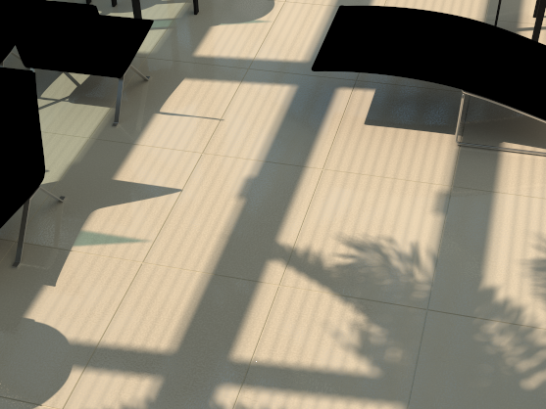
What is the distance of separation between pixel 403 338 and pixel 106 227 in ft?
6.38

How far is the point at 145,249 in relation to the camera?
5054 millimetres

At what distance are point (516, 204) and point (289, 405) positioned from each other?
2088mm

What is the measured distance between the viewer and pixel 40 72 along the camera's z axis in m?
6.72

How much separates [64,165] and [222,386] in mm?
2238

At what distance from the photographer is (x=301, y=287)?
15.7 feet

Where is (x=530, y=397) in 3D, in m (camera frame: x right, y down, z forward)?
(1.26, 0.94, 4.12)

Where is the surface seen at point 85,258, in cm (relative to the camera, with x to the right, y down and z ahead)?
(-110, 32, 499)

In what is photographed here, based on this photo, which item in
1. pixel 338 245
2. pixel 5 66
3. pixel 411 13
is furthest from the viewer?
pixel 5 66

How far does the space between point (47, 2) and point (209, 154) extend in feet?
4.55

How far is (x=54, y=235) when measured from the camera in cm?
517

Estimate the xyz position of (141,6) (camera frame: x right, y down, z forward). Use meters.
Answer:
(-1.12, -1.65, 7.56)

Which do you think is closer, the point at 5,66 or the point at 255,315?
the point at 255,315

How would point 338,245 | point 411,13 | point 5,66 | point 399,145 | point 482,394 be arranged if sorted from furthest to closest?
point 5,66 > point 411,13 > point 399,145 > point 338,245 > point 482,394

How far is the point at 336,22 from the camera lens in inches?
247

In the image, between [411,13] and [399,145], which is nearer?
[399,145]

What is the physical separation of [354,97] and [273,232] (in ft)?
5.26

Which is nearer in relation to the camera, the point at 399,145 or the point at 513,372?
the point at 513,372

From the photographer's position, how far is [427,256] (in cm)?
496

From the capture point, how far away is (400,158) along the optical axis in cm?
574

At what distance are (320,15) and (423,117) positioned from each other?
5.56 feet

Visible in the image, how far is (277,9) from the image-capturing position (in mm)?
7457

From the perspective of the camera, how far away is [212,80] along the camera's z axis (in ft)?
21.5
